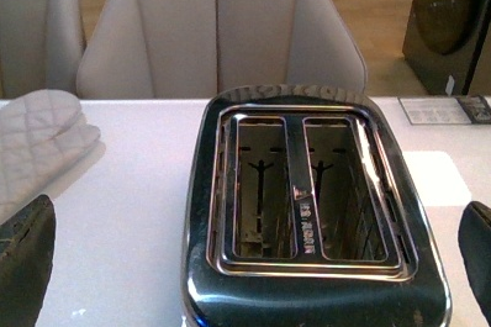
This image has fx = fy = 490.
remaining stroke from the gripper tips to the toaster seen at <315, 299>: 94 millimeters.
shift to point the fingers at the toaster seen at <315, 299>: Right by 43 millimeters, down by 145 millimeters.
